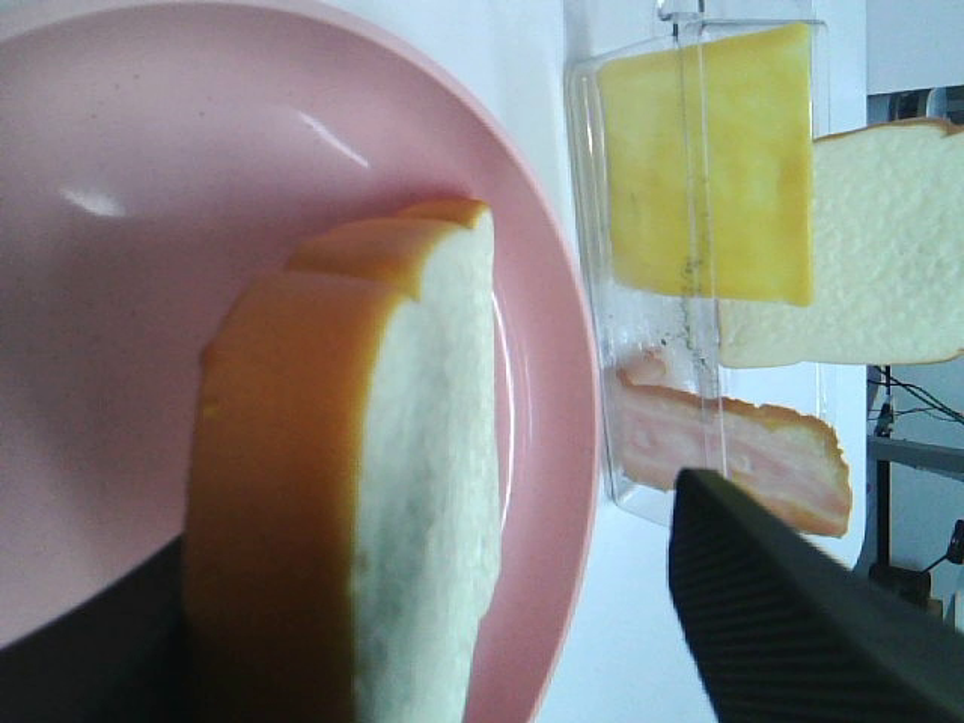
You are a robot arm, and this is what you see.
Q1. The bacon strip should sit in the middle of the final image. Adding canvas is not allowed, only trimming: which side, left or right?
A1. left

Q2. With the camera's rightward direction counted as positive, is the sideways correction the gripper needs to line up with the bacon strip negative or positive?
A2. positive

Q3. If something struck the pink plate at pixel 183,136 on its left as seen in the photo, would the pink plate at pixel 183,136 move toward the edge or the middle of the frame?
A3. the middle

